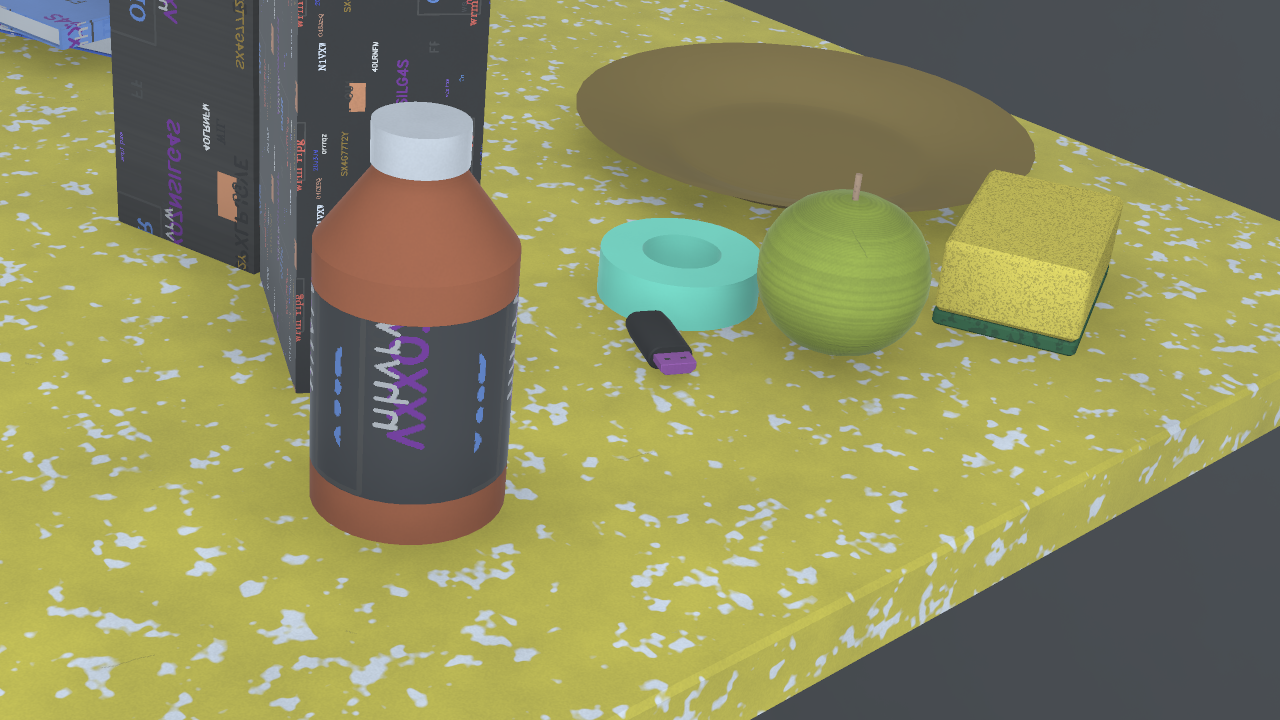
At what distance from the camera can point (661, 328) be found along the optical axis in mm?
714

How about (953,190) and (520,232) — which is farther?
(953,190)

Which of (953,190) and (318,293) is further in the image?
(953,190)

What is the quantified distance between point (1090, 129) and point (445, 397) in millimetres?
783

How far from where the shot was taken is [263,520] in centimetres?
59.3

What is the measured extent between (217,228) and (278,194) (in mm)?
82

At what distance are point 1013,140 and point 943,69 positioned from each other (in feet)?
1.404

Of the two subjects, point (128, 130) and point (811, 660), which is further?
point (128, 130)

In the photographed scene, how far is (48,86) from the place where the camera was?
0.901m

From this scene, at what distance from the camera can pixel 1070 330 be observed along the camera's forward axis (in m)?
0.740

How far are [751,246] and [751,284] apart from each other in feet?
0.092

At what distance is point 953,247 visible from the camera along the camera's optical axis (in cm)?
74.4

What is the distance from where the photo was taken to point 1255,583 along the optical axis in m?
1.243

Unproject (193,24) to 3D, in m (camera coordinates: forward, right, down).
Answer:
(0.711, -0.168, -0.127)

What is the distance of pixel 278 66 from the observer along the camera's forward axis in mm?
650

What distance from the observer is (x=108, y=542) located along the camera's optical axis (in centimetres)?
57.5

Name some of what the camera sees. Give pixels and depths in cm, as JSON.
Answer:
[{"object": "plate", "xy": [801, 124], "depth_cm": 93.7}]

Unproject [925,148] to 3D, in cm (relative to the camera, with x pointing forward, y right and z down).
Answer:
(92.2, 14.0, -10.3)
